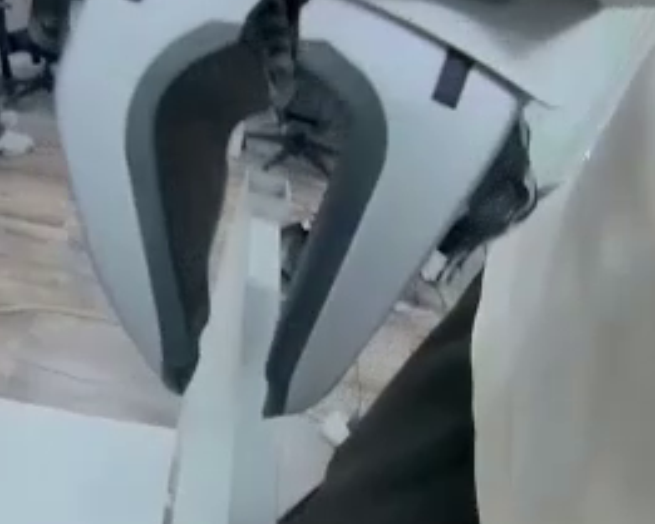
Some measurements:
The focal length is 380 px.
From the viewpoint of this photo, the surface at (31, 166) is 145cm away.
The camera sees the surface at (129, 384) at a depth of 91cm.
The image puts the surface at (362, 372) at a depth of 123cm.
